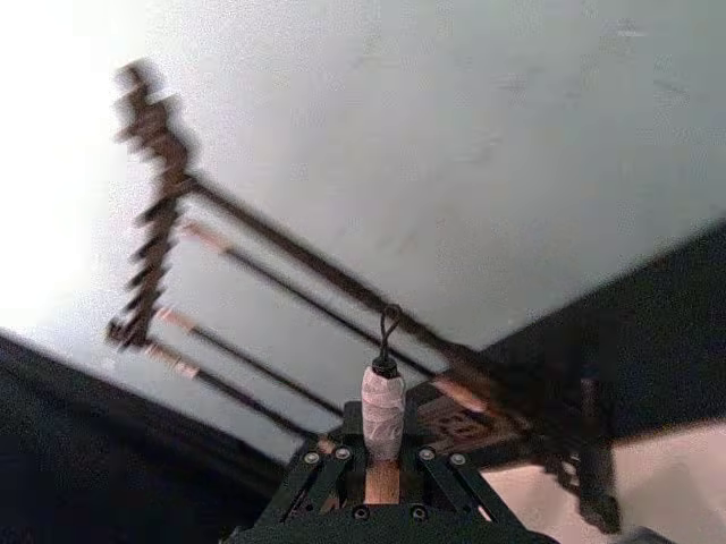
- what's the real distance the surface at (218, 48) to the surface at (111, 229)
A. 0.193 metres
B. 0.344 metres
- B.
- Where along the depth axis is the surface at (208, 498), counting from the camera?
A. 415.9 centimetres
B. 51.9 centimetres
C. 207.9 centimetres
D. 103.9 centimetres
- D.
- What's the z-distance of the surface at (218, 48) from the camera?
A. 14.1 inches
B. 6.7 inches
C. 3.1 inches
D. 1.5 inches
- A.
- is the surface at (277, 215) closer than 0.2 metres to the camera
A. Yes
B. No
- B.
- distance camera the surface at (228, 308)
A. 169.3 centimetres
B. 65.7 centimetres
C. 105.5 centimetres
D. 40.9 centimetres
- B.
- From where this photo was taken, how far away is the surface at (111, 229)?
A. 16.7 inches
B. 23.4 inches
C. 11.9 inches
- B.
